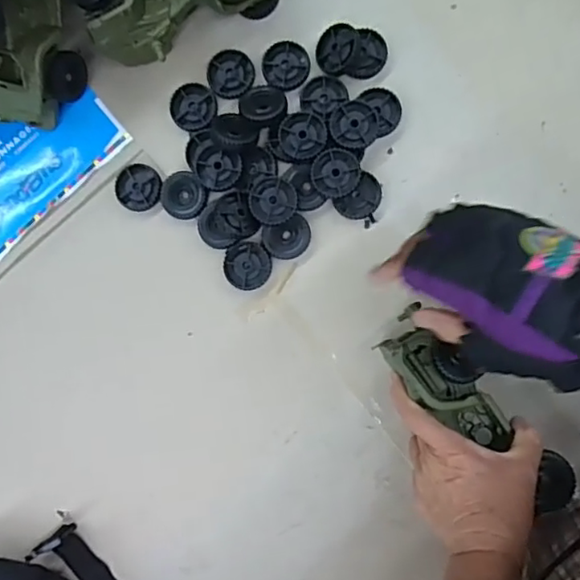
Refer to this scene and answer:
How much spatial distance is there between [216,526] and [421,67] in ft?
1.541

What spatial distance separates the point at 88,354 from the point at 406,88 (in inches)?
15.61

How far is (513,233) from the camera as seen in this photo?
14.86 inches

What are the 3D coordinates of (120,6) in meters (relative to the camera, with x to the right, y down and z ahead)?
(-0.146, -0.244, 0.511)

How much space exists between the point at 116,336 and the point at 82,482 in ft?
0.486

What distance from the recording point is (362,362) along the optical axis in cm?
54.6

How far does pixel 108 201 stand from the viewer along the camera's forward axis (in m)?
0.575

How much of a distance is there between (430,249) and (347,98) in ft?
0.773

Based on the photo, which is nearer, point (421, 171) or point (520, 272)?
point (520, 272)

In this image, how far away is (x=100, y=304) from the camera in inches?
22.90

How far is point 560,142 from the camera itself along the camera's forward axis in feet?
1.761

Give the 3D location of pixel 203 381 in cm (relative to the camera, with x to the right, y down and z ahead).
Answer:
(-8.2, 8.7, 56.6)

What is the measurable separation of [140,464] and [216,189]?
0.273 meters

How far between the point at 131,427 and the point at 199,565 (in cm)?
14.4

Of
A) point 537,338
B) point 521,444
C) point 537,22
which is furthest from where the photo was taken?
point 537,22

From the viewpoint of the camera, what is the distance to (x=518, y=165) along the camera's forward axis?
540 mm

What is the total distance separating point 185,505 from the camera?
1.856ft

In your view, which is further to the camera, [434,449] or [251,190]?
[251,190]

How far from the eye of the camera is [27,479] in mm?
599

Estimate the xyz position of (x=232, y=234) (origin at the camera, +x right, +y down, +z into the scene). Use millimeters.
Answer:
(-53, -51, 549)

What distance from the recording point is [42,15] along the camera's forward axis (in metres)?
0.536

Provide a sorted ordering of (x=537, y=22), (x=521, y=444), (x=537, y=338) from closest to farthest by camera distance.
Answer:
(x=537, y=338), (x=521, y=444), (x=537, y=22)
